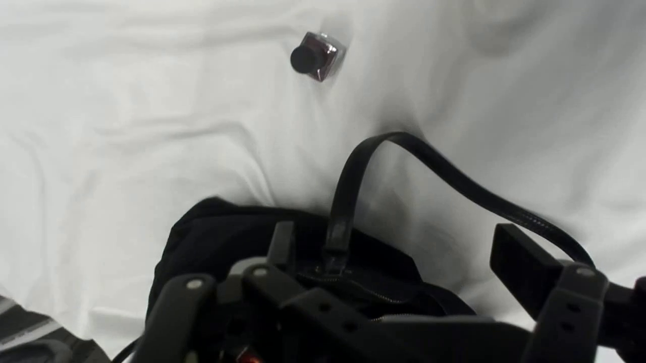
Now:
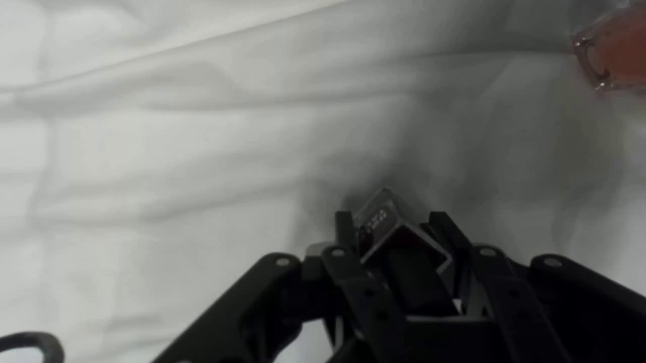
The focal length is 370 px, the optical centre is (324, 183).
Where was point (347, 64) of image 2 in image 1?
out of view
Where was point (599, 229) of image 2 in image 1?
[459, 77]
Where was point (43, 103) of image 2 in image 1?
out of view
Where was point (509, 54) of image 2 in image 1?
out of view
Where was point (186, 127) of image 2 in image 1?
out of view
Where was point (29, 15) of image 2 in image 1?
out of view
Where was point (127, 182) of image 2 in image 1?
[174, 19]
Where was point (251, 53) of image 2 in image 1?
out of view
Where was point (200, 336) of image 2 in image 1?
on the gripper
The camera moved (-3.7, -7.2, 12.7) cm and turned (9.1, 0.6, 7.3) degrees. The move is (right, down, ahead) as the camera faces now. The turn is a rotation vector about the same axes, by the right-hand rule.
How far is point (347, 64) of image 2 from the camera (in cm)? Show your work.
Same point in image 1: out of view, so can't triangulate
Depth: about 17.3 cm
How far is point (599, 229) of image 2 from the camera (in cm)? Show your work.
Same point in image 1: (459, 77)
Lens distortion: small
Corrected for the turn = (459, 77) rotated by (-9.1, -0.6, -7.3) degrees = (440, 123)
Disparity in x = 440 - 599 = -159 px
Pixels from centre = 440 - 324 = 116 px
Depth = (focal length * move right - pixels from centre * move ahead) / disparity = (370 * (-3.7) - 116 * 12.7) / (-159) = (-1369 - 1473.2) / (-159) = -2842.2 / (-159) = 17.9 cm
